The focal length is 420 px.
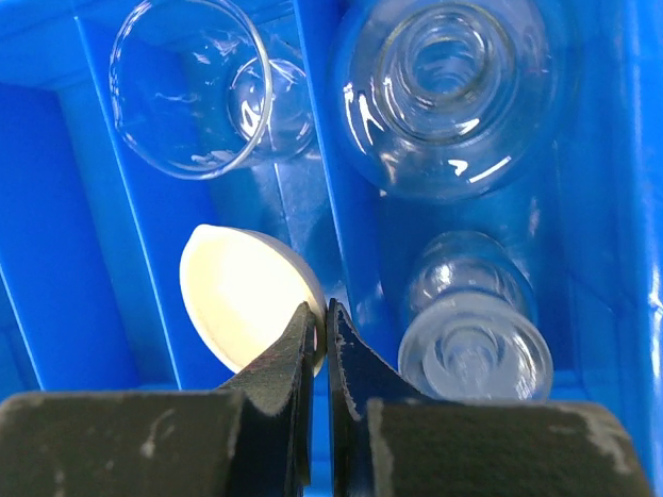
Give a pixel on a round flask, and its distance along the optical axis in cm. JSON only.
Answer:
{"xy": [451, 86], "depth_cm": 12.4}

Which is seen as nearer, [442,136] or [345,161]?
[442,136]

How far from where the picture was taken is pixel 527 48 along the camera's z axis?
121 millimetres

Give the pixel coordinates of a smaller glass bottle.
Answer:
(473,331)

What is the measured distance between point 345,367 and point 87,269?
205 millimetres

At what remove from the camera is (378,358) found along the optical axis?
3.69 inches

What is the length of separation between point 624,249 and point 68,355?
248 millimetres

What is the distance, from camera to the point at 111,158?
230 millimetres

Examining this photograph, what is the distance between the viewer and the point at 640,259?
105 mm

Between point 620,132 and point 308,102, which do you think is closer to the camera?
point 620,132

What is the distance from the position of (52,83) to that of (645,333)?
0.908 feet

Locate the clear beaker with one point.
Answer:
(191, 97)

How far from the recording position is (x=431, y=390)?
0.354ft

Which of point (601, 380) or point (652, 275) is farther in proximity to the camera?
point (601, 380)

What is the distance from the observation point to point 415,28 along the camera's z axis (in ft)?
0.404

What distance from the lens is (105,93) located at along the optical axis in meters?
0.156

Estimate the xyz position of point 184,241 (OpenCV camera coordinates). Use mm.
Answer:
(-66, -3, 188)

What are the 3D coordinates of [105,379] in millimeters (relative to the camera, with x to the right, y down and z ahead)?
(-128, 74, 235)

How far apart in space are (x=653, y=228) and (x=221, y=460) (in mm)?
113

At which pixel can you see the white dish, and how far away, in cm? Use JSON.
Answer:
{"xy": [241, 294], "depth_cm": 15.5}

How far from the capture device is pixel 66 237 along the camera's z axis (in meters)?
0.226
